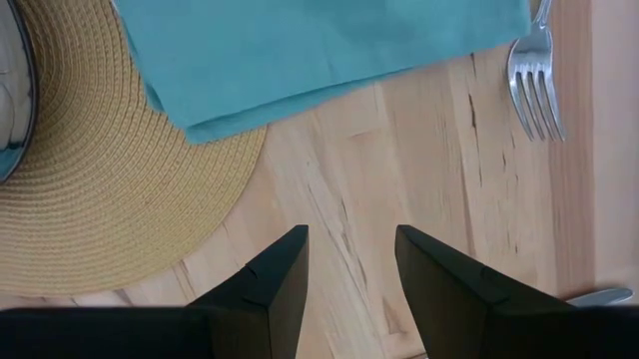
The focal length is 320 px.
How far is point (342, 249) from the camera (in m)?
0.245
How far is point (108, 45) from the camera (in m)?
0.199
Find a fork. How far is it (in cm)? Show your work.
Location: (535, 90)
Edge pixels: (506, 75), (552, 70)
Span in the image = sqrt((552 - 506)^2 + (75 - 70)^2) = 46 px
True span ≈ 2.8 cm
Depth = focal length * true span / span in the image = 320 * 2.8 / 46 = 19.5 cm
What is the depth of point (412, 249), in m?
0.089
